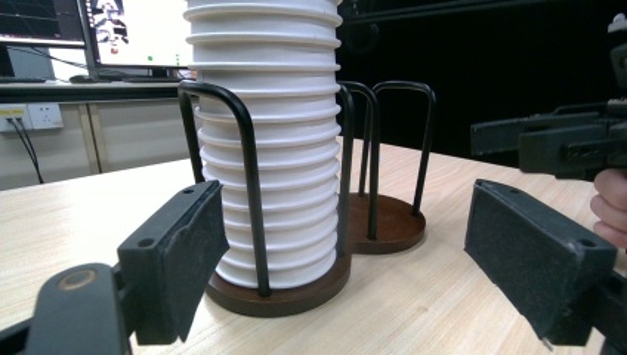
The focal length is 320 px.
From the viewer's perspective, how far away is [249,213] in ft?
0.584

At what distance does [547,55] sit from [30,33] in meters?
1.873

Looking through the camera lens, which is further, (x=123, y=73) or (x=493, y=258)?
(x=123, y=73)

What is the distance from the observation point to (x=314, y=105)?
16.8 centimetres

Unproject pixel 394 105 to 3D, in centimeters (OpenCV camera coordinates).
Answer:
(34.2, -29.8, 133.8)

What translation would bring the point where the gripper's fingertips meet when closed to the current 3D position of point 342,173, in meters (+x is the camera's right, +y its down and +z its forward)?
(0.009, -0.009, 0.101)

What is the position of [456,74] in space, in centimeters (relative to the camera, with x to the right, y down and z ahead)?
(49.1, -34.9, 108.6)

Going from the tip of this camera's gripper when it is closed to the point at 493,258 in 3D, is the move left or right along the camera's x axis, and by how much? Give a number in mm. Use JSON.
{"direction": "right", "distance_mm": 37}

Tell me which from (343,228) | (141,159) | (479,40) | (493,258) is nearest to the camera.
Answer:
(493,258)

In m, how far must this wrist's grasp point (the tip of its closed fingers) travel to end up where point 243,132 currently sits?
0.062

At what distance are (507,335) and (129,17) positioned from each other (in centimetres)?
181.7

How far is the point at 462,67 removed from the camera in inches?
41.92

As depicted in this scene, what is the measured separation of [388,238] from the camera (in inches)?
10.10

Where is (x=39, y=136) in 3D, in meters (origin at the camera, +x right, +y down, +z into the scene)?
(-0.977, -0.143, 1.135)

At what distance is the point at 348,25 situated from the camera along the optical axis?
1.488m

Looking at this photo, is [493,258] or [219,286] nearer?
[493,258]

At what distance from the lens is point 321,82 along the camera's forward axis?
0.169 m

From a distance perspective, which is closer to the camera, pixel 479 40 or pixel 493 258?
pixel 493 258

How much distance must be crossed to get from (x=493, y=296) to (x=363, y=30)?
4.642ft

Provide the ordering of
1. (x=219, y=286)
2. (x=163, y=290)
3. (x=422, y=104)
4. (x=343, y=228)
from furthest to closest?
1. (x=422, y=104)
2. (x=343, y=228)
3. (x=219, y=286)
4. (x=163, y=290)

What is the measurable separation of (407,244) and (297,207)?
122 millimetres

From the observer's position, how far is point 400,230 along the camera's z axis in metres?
0.270

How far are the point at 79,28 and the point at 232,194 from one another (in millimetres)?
1710

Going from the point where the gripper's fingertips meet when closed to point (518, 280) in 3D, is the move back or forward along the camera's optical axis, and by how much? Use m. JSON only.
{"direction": "back", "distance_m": 0.037}

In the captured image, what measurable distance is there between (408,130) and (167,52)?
4.105 feet

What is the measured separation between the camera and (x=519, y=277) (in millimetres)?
74

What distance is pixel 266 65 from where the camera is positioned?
5.90 inches
